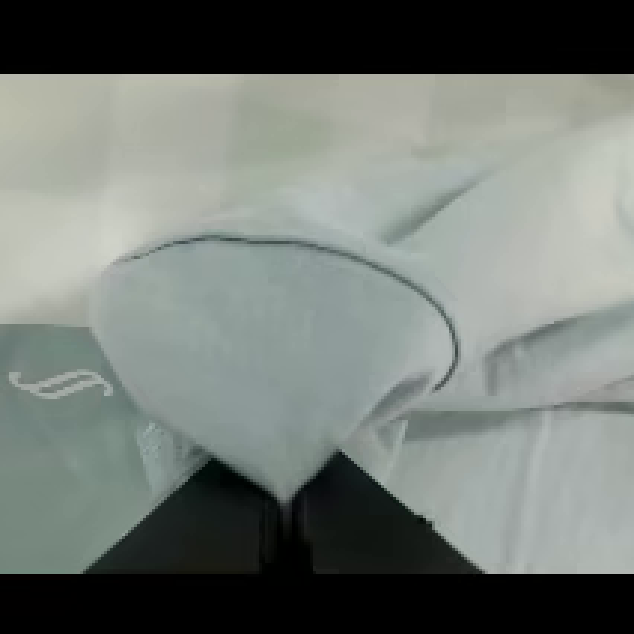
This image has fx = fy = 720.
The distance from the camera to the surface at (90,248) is 9 inches.
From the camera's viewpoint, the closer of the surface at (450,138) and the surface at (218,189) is the surface at (218,189).
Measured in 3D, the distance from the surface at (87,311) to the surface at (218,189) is 2 inches.
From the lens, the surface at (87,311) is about 9 inches away.
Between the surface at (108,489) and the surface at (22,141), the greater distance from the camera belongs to the surface at (108,489).
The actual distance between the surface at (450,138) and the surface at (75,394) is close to 7 inches.
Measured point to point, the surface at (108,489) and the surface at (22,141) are 5 inches apart.
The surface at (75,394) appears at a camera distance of 9 inches.
